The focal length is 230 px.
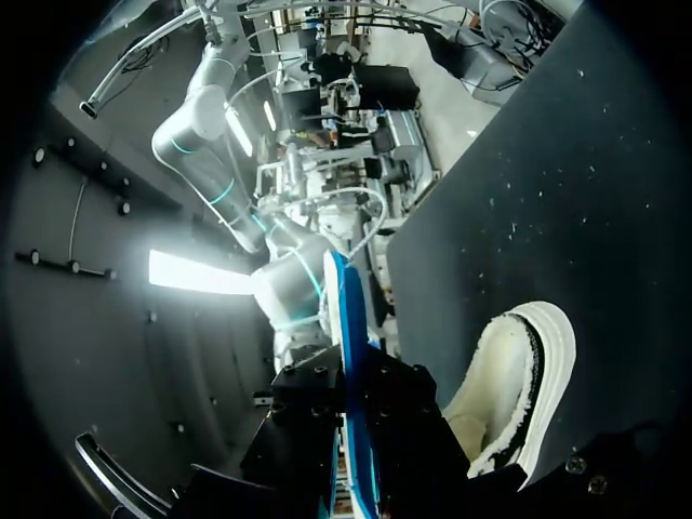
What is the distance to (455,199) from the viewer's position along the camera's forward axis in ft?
0.844

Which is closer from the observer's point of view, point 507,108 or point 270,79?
point 507,108

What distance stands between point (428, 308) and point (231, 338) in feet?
12.348

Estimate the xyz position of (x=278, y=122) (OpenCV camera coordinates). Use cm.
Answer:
(-187.5, -363.2, 477.4)

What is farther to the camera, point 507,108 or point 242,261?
point 242,261

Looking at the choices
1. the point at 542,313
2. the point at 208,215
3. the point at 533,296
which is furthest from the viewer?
the point at 208,215

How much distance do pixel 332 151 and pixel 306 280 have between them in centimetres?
197.8

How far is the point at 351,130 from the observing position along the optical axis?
228.4cm

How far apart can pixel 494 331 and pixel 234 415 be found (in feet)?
13.557

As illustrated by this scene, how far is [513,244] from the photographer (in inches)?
6.58

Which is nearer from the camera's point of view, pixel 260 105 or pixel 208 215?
pixel 208 215

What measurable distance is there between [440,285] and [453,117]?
1.467 m

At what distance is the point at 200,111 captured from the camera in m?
0.302

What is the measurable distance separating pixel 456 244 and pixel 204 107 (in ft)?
1.729

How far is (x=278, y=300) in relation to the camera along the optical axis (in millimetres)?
334

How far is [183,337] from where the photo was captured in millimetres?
2186

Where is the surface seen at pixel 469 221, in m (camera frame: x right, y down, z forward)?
(0.135, -0.051, 0.235)

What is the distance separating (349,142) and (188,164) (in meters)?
2.214

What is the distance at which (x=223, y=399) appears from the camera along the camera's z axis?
8.775 feet

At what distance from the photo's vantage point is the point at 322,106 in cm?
188.3

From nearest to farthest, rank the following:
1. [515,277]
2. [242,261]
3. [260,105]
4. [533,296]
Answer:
[533,296], [515,277], [242,261], [260,105]

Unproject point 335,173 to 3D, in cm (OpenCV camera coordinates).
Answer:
(-27.6, -154.4, 361.6)

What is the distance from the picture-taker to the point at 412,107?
171.7cm
